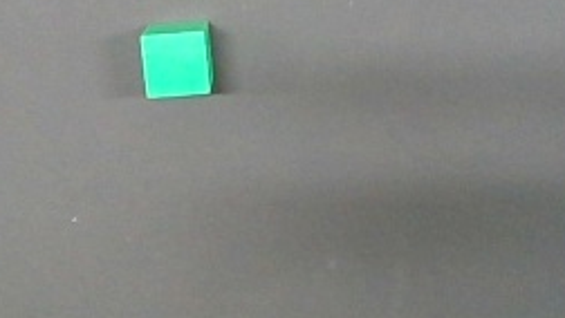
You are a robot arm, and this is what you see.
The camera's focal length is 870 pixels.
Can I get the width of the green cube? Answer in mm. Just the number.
39
